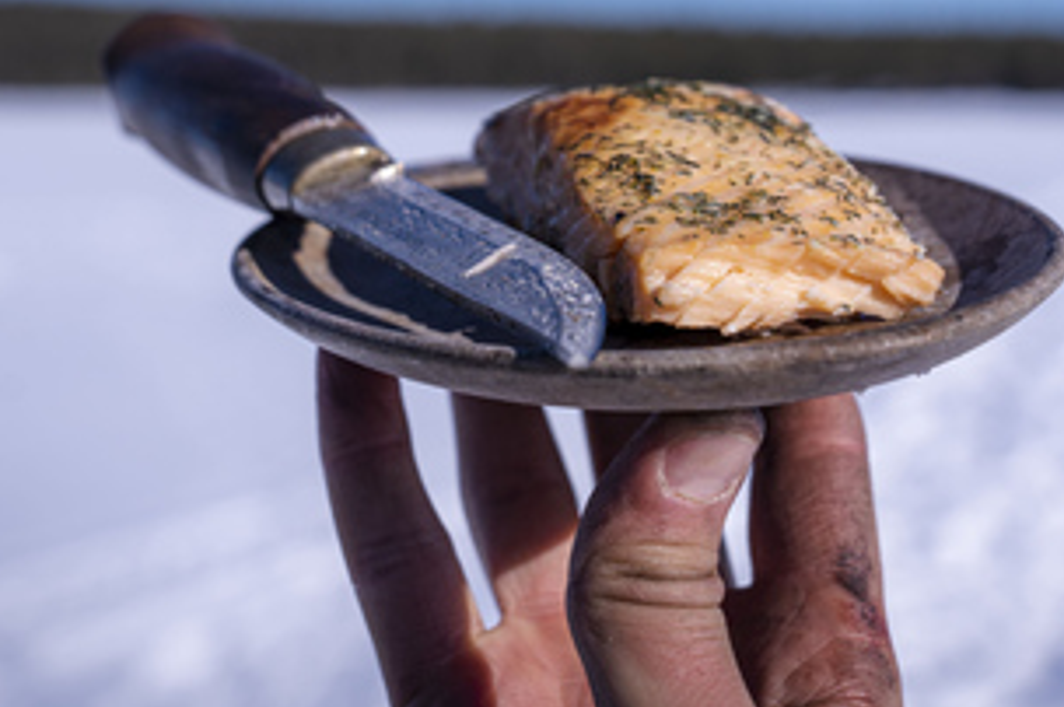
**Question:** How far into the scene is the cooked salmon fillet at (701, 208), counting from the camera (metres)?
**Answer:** 0.270 metres from the camera.

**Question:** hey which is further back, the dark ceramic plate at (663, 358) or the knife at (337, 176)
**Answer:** Probably the knife.

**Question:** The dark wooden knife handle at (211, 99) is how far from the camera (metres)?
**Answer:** Approximately 0.322 metres.

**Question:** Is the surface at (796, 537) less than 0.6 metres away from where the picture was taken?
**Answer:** Yes

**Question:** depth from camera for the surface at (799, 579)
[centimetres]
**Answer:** That's 29.8 centimetres.

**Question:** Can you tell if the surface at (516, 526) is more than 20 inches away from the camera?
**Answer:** No

